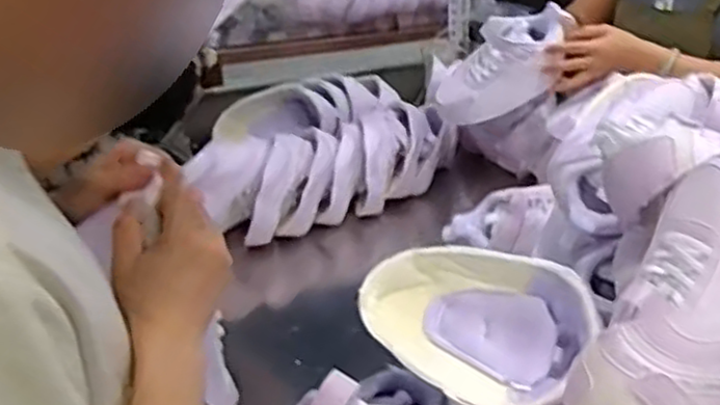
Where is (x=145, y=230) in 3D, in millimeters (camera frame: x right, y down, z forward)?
(-156, 20, 569)

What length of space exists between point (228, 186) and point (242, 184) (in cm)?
2.4

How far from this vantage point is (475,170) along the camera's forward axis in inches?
58.11

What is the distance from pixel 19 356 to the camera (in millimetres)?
326

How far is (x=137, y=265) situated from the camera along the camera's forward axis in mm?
550

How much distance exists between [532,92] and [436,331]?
1.913ft

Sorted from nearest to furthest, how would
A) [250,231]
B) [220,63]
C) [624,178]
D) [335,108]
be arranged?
1. [624,178]
2. [250,231]
3. [335,108]
4. [220,63]

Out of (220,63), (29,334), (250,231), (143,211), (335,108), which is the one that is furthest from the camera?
(220,63)

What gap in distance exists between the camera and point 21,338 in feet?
1.073

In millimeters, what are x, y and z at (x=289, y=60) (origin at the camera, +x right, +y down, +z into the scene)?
(-158, -330, 1735)

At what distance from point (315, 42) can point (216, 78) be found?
0.246m

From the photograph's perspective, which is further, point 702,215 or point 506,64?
point 506,64

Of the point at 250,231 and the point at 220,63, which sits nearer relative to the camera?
the point at 250,231

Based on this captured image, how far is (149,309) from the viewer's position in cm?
53.7

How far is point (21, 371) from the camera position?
0.327m

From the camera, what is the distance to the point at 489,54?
1.158m

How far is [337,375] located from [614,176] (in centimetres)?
34.2

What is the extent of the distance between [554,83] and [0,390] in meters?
0.978

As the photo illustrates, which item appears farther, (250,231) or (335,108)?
(335,108)

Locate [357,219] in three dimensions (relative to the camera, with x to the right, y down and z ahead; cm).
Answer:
(0.0, 2.8, 123.2)

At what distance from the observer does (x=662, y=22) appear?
1.215 meters

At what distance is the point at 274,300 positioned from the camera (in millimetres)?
1197

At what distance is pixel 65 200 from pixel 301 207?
57.5 cm
